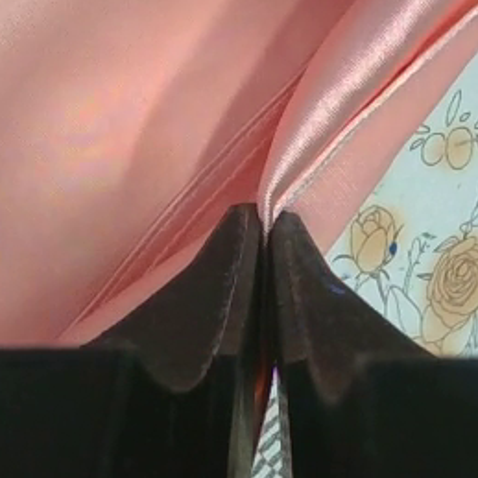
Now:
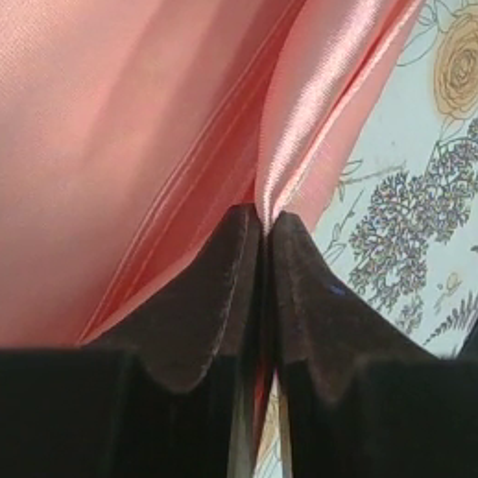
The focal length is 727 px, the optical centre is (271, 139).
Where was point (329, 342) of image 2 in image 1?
on the gripper
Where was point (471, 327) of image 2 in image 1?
out of view
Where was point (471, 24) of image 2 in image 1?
out of view
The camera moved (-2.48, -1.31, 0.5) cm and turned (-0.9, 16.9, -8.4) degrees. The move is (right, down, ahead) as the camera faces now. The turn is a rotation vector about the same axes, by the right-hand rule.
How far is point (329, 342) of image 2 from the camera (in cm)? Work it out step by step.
Same point in image 1: it moves with the camera, so can't triangulate
Estimated depth ≈ 8.1 cm
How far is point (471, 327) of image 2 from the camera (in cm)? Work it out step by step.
Same point in image 1: out of view, so can't triangulate
Estimated depth ≈ 31.6 cm
